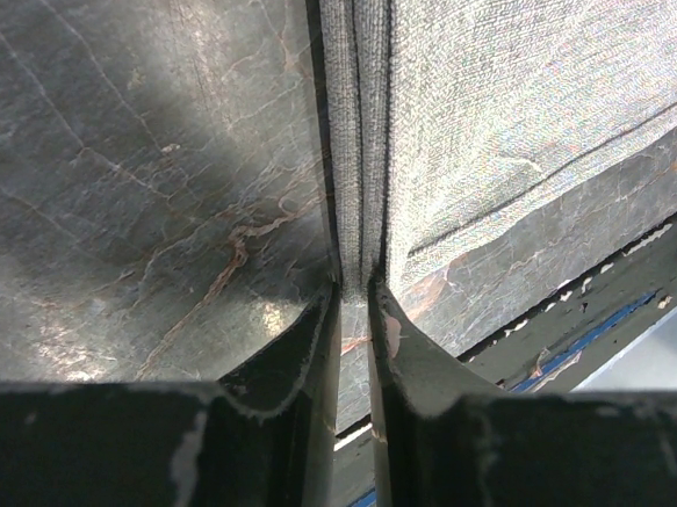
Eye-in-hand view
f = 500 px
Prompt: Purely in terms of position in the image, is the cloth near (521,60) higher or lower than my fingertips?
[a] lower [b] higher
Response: [b] higher

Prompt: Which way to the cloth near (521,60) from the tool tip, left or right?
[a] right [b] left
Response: [a] right

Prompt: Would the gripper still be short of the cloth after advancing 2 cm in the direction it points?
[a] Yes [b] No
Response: [a] Yes

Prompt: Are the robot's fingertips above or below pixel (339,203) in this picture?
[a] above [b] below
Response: [b] below

